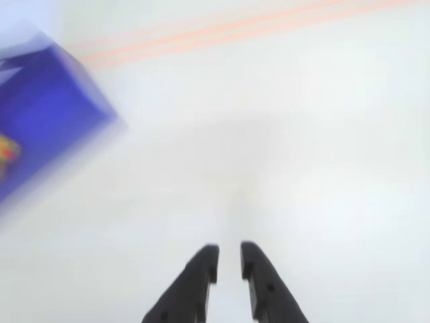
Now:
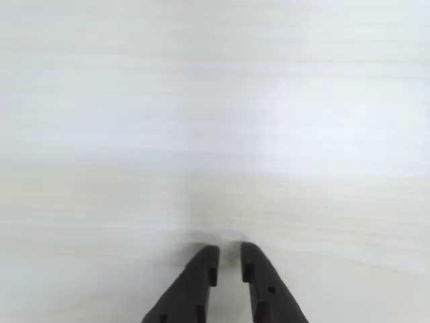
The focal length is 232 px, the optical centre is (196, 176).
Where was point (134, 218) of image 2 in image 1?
out of view
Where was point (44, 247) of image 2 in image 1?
out of view
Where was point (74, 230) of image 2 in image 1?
out of view
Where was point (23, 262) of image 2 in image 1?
out of view
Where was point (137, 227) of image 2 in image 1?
out of view
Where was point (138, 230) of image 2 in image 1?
out of view
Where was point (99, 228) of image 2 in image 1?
out of view
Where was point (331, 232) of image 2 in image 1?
out of view
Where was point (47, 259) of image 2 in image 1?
out of view
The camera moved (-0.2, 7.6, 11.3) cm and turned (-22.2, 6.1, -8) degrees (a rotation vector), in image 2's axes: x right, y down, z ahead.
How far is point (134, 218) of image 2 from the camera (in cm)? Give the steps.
Match in image 1: out of view, so can't triangulate
Estimated depth ≈ 13.1 cm
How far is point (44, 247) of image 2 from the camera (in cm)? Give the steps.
Match in image 1: out of view, so can't triangulate
Estimated depth ≈ 13.4 cm
